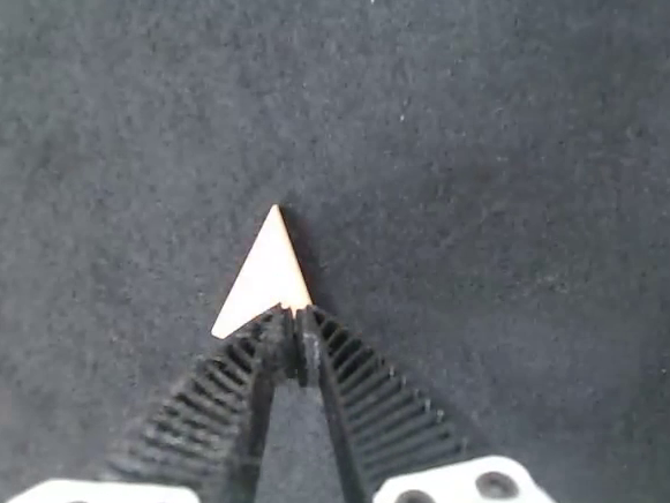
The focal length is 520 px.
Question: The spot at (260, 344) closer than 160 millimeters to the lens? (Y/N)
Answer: Y

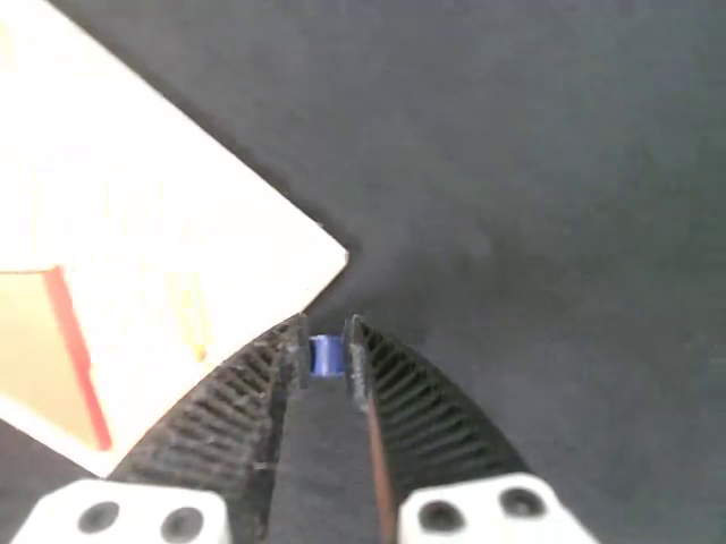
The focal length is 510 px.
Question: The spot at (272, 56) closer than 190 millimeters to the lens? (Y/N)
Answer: Y

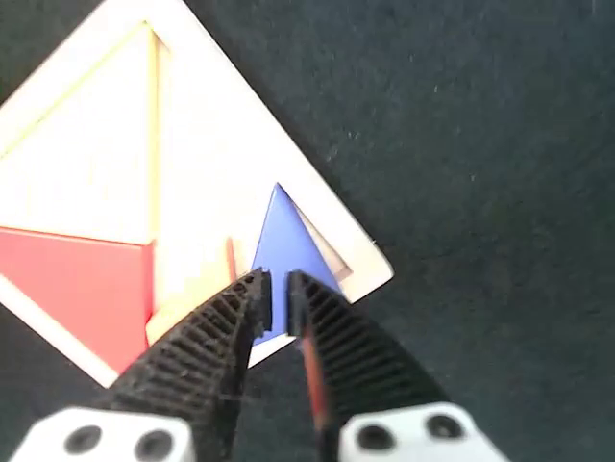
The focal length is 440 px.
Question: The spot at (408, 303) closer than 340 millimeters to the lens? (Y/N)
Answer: Y

